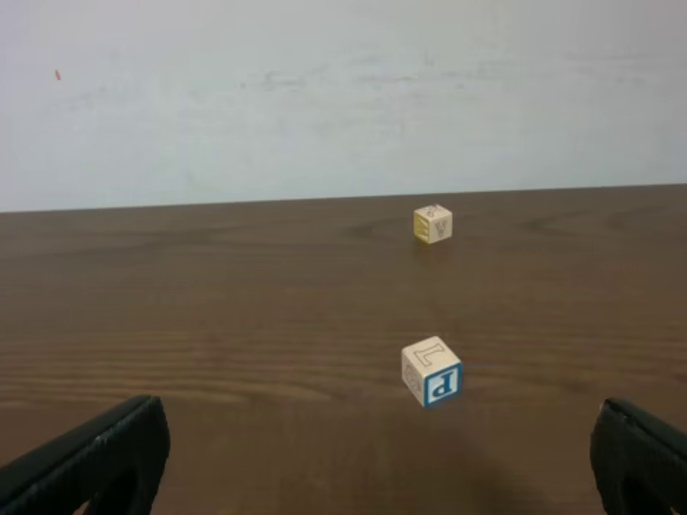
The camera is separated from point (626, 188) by 584mm.
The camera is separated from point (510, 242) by 490mm.
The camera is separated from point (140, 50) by 593mm.
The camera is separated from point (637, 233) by 481mm.
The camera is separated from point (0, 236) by 616mm.
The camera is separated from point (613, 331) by 354mm.
